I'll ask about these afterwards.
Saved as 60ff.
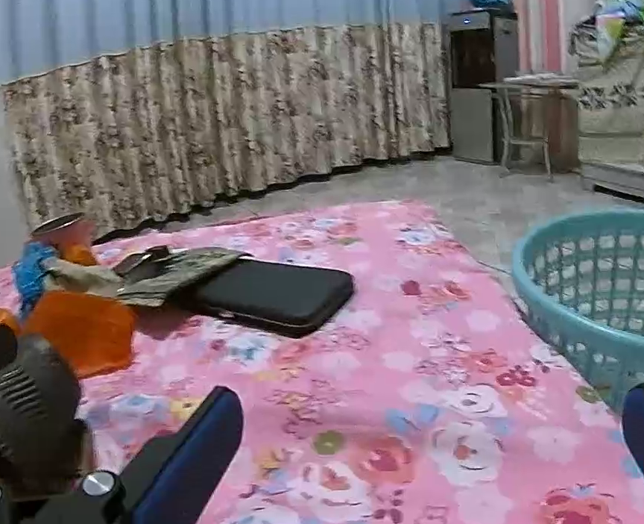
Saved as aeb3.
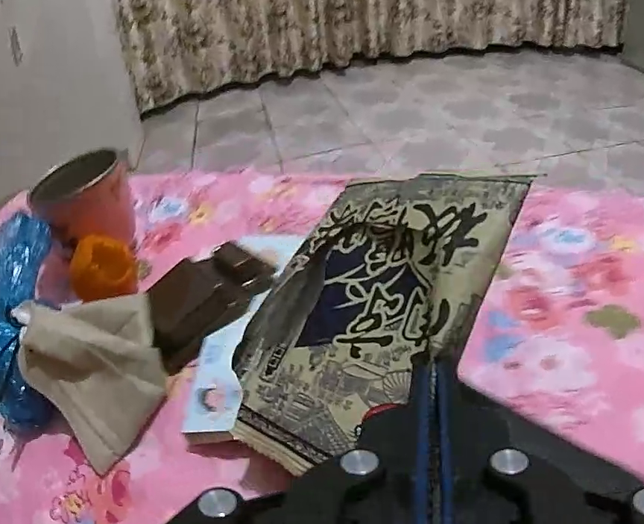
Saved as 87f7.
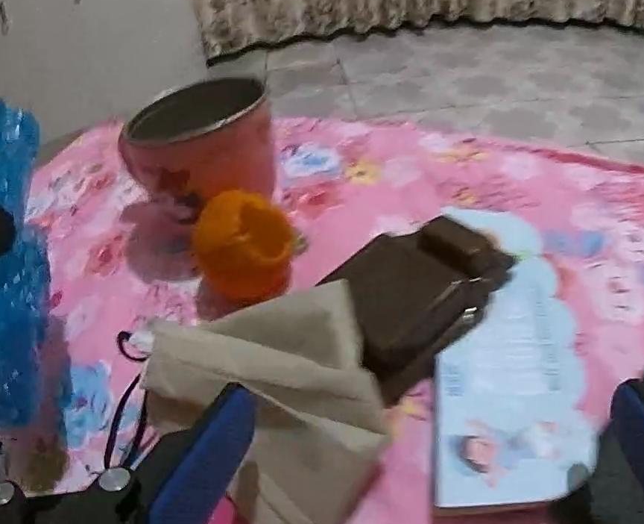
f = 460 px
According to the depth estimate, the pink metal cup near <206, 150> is 0.2 m from the camera.
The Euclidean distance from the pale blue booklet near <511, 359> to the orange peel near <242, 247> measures 0.1 m.
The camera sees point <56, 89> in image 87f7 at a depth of 1.4 m.
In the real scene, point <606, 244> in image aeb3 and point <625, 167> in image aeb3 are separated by 1.2 m, point to point.
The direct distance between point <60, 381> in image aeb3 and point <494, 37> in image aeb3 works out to 2.6 m.
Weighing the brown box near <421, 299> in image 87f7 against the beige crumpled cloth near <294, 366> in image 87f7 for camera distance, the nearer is the beige crumpled cloth.
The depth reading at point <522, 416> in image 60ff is 0.2 m.
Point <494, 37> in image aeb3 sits 2.2 m from the camera.
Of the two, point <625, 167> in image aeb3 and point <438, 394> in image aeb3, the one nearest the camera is point <438, 394> in image aeb3.
